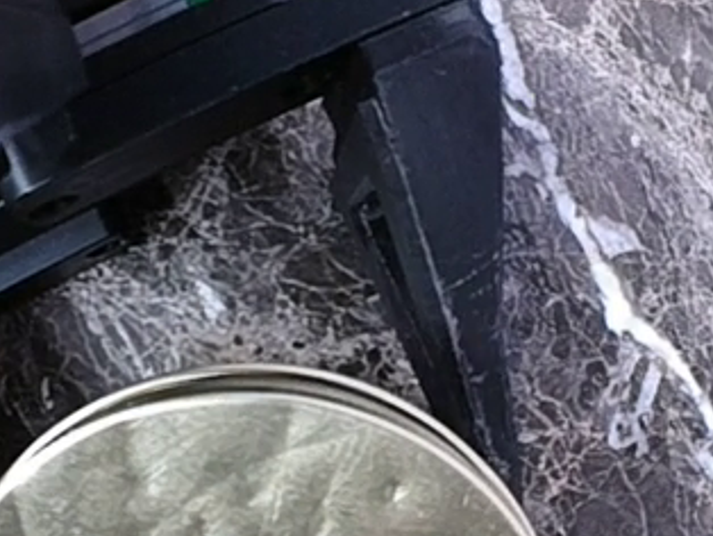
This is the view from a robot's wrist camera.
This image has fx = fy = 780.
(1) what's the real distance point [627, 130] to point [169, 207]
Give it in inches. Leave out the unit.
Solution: 4.2
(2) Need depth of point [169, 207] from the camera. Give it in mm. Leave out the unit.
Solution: 164
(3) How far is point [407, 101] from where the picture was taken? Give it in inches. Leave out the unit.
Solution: 3.9
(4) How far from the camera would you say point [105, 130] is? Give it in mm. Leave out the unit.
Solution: 94
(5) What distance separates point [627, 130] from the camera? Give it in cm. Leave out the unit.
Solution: 17.5
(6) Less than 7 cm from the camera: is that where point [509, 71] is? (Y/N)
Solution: N.
